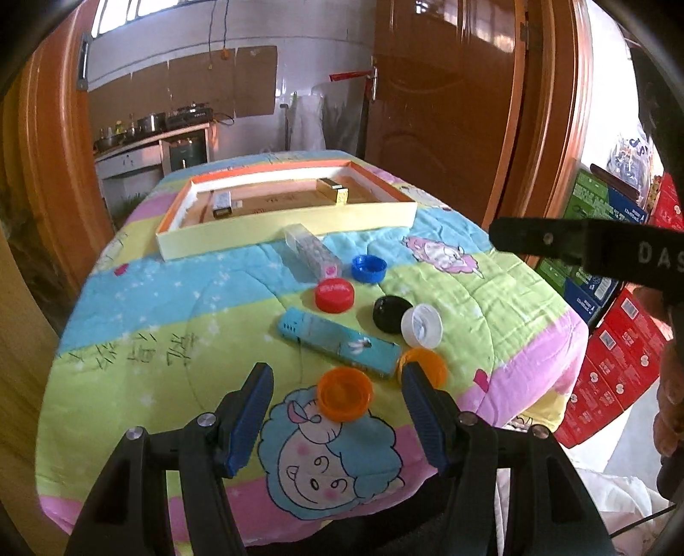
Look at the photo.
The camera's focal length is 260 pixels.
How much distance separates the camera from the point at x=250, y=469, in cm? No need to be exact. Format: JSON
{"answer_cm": 11}

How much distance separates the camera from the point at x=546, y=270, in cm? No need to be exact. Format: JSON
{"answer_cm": 54}

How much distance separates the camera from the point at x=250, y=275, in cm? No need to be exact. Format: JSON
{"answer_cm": 23}

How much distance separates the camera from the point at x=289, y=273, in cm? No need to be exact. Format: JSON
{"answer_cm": 23}

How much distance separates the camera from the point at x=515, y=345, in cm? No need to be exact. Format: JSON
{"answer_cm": 18}

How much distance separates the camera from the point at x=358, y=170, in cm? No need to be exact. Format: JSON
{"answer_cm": 42}

